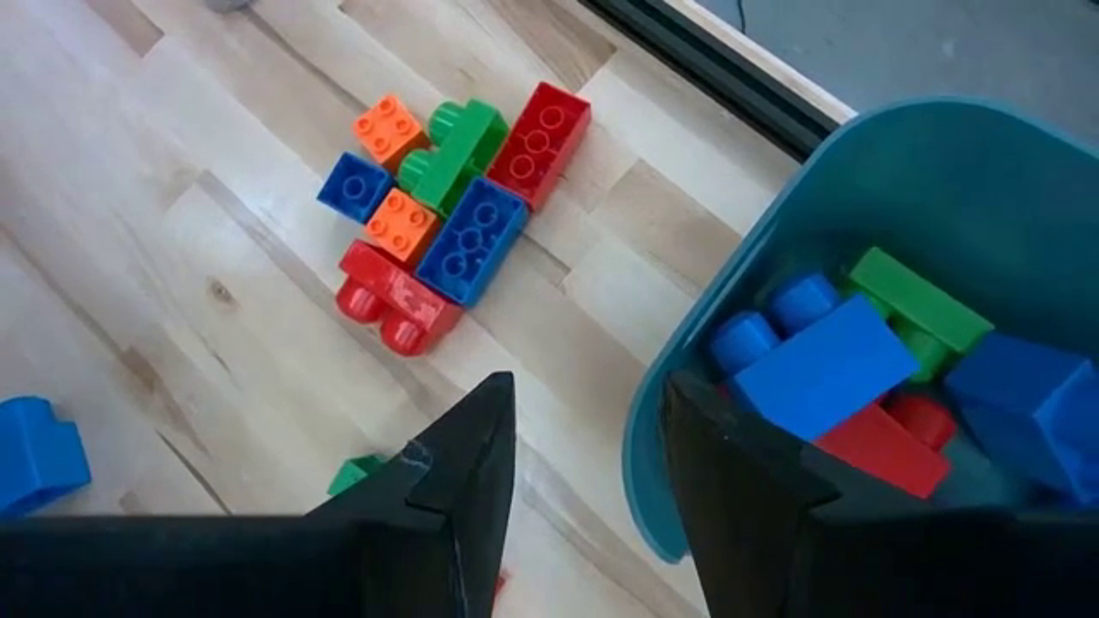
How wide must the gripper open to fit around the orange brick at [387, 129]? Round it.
around 3cm
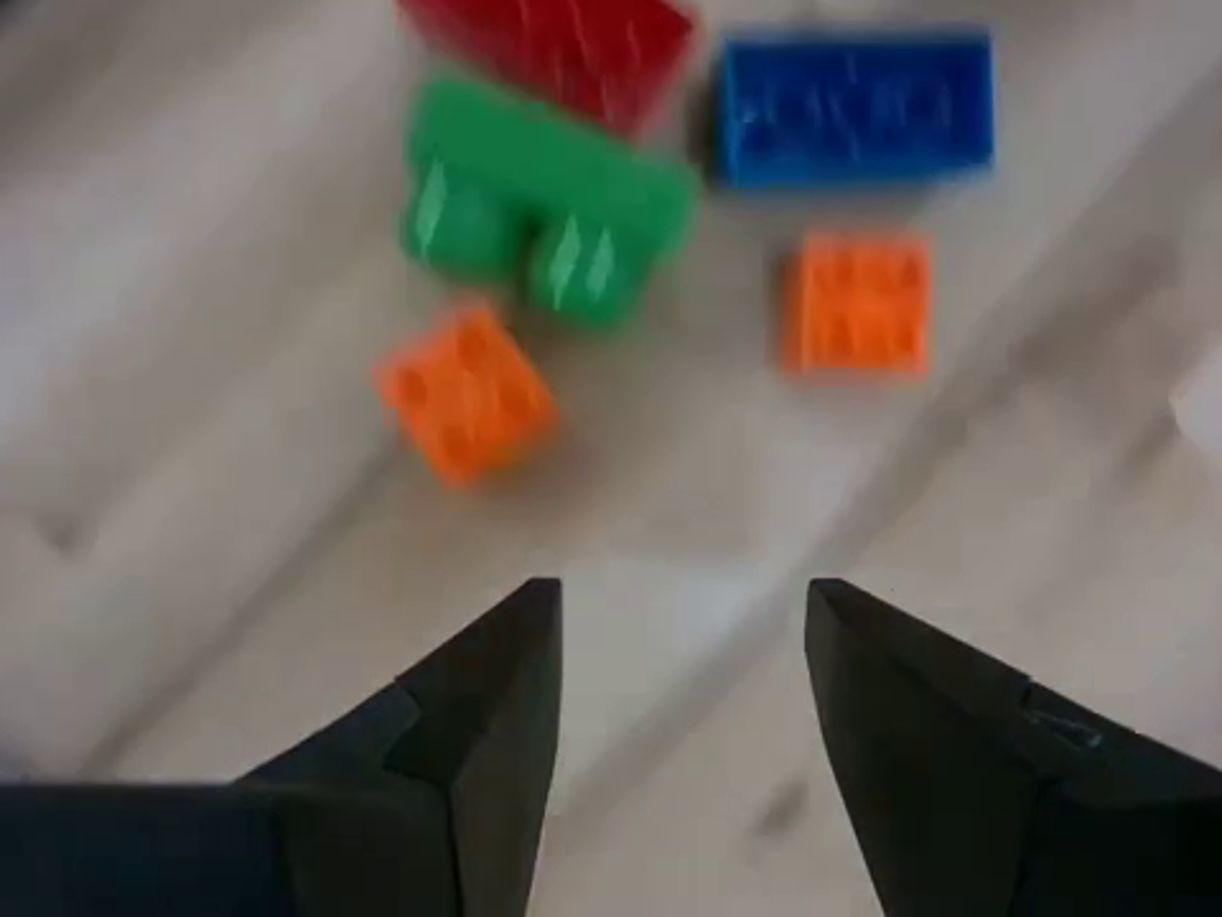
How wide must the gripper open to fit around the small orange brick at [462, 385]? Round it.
around 3cm
